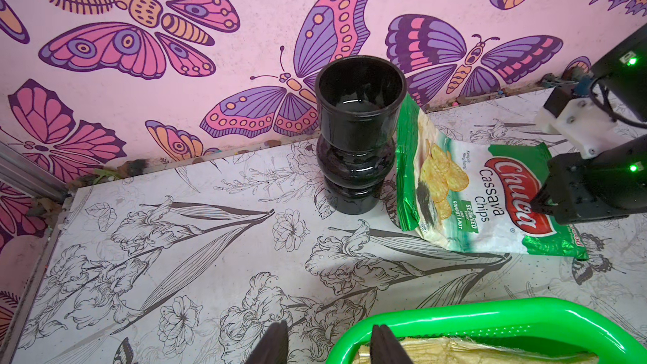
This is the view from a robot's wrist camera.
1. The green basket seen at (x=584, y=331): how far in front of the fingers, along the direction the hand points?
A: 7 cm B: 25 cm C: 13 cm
A
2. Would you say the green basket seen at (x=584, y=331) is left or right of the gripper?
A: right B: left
A
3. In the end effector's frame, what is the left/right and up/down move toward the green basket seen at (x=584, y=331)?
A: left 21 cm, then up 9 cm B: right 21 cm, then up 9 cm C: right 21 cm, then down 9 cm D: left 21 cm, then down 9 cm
C
